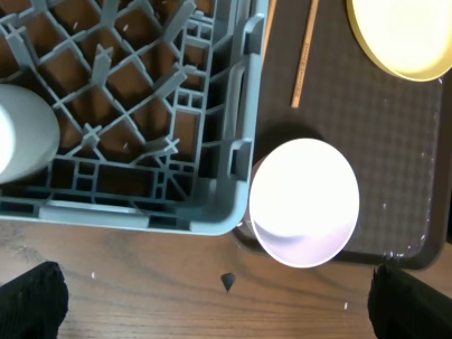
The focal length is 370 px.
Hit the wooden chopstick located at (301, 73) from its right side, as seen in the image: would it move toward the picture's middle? Yes
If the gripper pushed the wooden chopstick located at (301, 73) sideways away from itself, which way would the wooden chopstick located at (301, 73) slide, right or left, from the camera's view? Right
